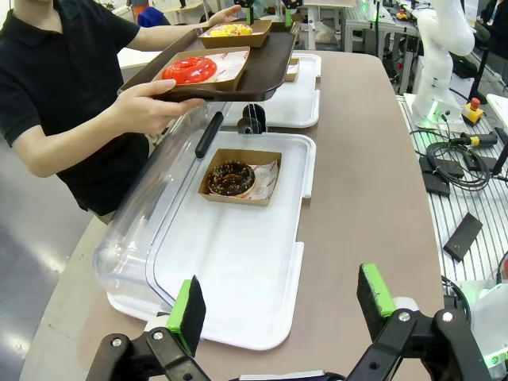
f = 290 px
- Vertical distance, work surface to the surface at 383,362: 34 cm
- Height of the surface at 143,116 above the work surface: 21 cm
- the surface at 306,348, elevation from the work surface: 0 cm
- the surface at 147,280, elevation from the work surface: 16 cm
